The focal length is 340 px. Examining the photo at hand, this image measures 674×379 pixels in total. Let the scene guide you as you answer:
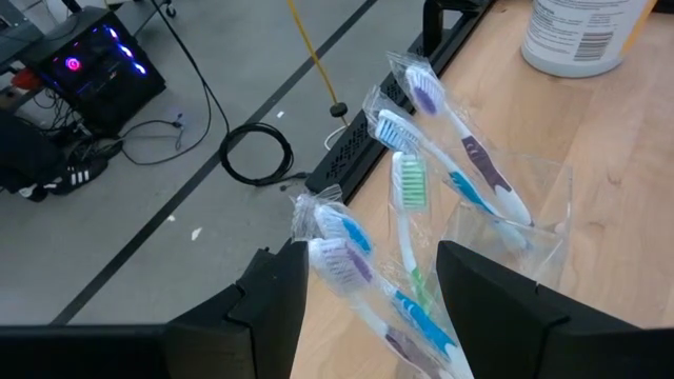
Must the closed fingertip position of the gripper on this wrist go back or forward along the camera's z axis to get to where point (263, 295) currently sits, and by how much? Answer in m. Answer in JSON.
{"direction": "back", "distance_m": 0.040}

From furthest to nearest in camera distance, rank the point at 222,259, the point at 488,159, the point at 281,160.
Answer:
the point at 281,160 > the point at 222,259 > the point at 488,159

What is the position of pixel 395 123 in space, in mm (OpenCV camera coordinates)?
(29, -36, 179)

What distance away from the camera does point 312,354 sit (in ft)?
0.887

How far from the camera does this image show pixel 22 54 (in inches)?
65.44

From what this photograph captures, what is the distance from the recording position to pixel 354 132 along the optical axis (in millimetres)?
382

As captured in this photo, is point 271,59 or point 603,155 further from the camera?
point 271,59

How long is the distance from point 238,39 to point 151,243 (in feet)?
4.774

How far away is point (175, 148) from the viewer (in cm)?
176.9

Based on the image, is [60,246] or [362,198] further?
[60,246]

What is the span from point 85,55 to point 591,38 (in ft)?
7.169

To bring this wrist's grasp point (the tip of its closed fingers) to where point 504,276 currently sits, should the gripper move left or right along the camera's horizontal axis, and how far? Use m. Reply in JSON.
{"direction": "right", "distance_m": 0.028}

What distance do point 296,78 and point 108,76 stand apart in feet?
3.414

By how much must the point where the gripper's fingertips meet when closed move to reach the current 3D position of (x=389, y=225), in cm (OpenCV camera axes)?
(3.6, 1.2, 20.9)

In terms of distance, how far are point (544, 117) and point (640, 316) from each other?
0.652ft

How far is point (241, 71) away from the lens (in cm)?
201.6

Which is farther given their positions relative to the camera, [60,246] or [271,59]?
[271,59]

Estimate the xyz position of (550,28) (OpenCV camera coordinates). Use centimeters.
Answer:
(21.5, -16.8, 34.5)

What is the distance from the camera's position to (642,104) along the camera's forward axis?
33.2 cm

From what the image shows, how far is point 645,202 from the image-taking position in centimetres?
28.0

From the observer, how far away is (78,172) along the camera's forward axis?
5.796 feet

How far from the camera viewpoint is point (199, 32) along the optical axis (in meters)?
2.399

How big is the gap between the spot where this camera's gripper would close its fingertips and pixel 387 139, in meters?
0.084

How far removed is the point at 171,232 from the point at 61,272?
20.95 inches

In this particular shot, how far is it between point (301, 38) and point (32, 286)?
1850 mm

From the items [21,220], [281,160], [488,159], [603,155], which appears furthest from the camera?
[21,220]

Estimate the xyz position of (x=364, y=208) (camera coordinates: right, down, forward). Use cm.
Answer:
(2.5, 1.6, 33.4)
